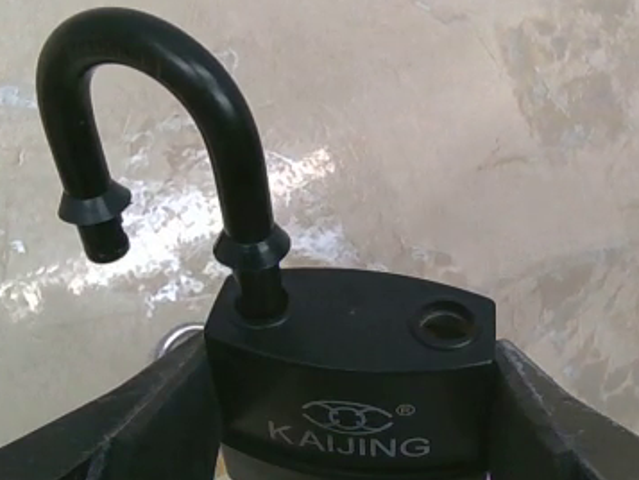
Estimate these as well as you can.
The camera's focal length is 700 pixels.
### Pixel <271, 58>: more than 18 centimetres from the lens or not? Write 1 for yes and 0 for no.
1

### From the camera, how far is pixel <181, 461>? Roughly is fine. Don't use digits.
Eleven centimetres.

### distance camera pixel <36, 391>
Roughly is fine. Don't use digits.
Twenty-six centimetres.

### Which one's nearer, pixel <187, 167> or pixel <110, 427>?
Pixel <110, 427>.

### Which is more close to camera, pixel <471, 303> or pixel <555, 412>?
Pixel <555, 412>.

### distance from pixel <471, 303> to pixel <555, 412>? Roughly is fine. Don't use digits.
Three centimetres.

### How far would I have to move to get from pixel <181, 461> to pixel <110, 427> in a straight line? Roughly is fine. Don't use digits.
Two centimetres.

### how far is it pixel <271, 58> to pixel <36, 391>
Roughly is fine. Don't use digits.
Seventeen centimetres.

